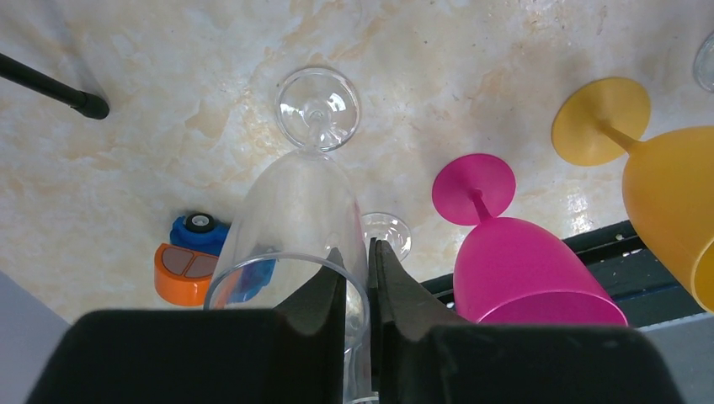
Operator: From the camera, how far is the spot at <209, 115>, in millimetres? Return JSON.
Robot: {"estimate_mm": 301}
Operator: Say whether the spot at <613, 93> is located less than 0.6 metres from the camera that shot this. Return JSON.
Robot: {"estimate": true}
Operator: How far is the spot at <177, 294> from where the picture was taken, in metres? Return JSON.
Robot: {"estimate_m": 0.306}
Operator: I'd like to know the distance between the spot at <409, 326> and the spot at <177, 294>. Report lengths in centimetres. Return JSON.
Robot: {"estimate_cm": 29.6}
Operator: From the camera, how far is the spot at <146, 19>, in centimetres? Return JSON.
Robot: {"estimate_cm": 26.4}
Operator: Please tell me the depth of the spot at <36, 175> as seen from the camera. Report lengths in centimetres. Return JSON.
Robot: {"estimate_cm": 33.7}
